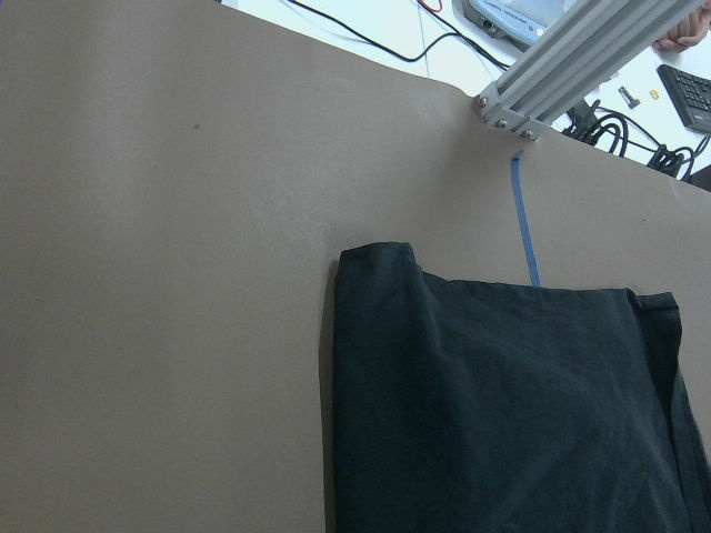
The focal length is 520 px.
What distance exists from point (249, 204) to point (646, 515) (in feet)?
1.139

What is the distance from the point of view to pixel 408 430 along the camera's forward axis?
0.295 m

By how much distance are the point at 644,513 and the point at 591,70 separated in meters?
0.335

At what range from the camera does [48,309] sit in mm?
247

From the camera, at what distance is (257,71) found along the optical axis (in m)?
0.368

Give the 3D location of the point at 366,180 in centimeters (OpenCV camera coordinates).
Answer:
(0.7, -6.5, 37.7)

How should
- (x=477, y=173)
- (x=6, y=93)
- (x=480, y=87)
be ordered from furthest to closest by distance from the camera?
(x=480, y=87), (x=477, y=173), (x=6, y=93)

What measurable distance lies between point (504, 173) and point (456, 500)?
0.927 ft

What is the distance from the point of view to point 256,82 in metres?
0.363

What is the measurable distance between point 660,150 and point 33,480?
787 mm

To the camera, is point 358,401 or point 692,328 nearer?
point 358,401

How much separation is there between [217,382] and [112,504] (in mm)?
71

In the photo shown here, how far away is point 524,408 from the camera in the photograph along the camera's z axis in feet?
1.109

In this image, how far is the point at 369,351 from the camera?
12.08 inches

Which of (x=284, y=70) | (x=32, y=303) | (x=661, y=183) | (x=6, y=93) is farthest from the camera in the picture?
(x=661, y=183)

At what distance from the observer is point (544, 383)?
355mm

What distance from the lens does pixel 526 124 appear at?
0.469 meters

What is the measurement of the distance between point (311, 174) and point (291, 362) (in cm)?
13.3

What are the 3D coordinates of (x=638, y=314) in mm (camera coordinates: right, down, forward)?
(254, 41, 464)

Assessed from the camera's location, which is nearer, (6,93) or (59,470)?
(59,470)

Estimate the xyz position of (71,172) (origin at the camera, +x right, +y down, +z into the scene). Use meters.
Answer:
(-0.153, -0.052, 0.277)

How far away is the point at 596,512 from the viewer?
0.341 meters

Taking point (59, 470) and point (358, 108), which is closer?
point (59, 470)
